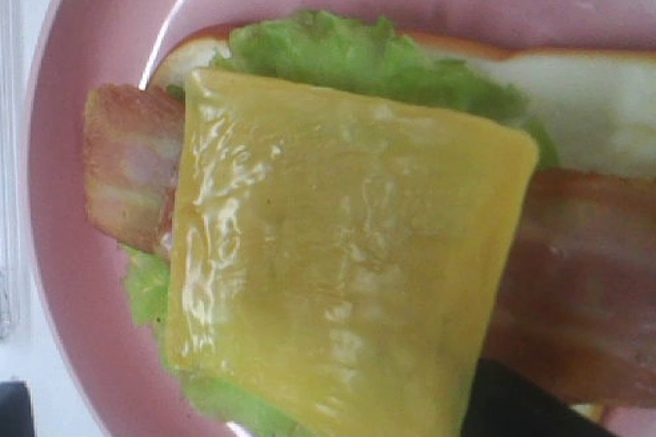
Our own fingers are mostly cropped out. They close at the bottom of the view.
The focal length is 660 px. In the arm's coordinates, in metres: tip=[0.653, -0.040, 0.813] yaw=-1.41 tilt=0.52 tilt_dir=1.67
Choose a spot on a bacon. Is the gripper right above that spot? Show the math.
Bacon: at (575, 323)
Spot straight below the gripper: (283, 367)
Gap right in the image ≈ 0.051 m
Gap up in the image ≈ 0.016 m
Image right, in the arm's axes = (cos(yaw), sin(yaw)) = (cos(-1.41), sin(-1.41)) = (0.160, -0.987)
Image up, in the arm's axes = (-sin(yaw), cos(yaw)) = (0.987, 0.160)
Move = gap right · image right + gap up · image up = 0.051 · (0.160, -0.987) + 0.016 · (0.987, 0.160) = (0.024, -0.048) m
Target = tip + move = (0.653, -0.040) + (0.024, -0.048) = (0.677, -0.088) m
Length of the move = √(0.024² + (-0.048)²) = 0.054 m
Lined up (within 0.02 m)? 0.054 ≥ 0.02, so no
